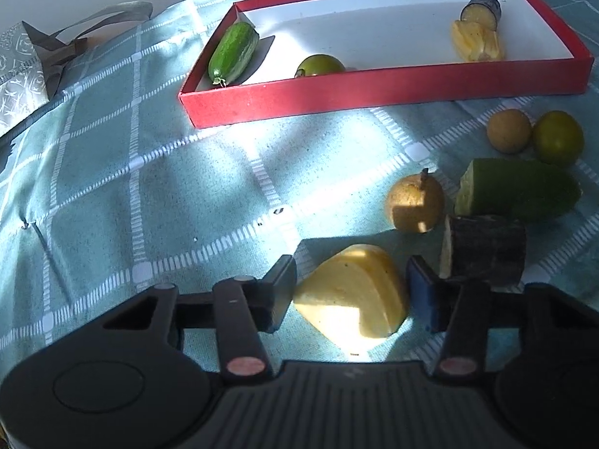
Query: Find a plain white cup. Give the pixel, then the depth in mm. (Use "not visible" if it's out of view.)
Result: not visible
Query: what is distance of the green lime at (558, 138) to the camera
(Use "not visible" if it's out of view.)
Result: Roughly 186 millimetres
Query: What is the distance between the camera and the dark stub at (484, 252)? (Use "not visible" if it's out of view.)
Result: Roughly 138 millimetres
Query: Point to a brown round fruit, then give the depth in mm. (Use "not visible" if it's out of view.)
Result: (509, 131), 201 millimetres
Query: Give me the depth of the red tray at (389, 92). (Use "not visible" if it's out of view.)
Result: Roughly 240 millimetres
